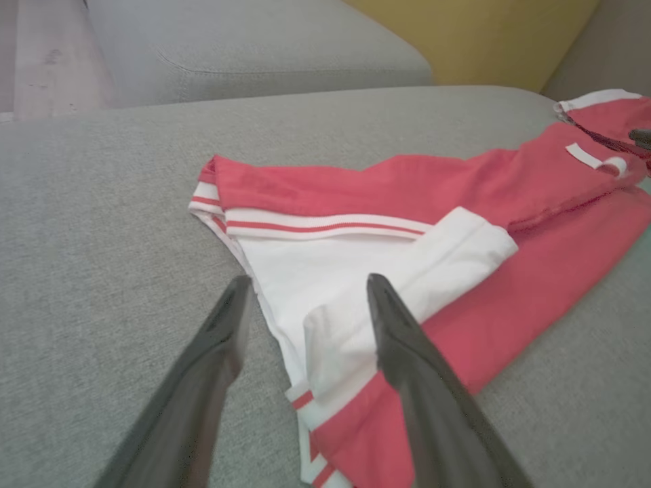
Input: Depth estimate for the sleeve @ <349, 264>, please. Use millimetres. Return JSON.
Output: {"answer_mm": 172}
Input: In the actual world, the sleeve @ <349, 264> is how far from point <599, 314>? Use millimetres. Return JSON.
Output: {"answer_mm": 179}
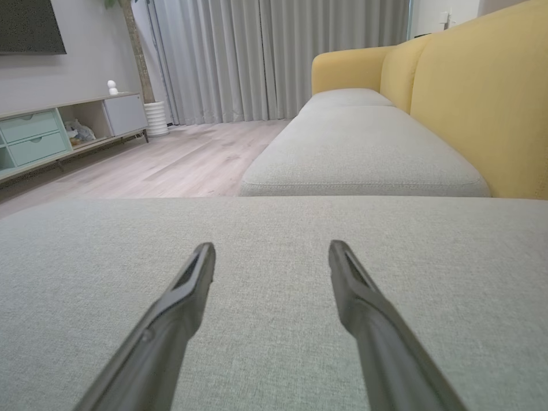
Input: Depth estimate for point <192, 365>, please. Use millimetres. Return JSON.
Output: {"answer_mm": 189}
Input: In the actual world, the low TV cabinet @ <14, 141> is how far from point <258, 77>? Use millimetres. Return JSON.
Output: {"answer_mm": 2589}
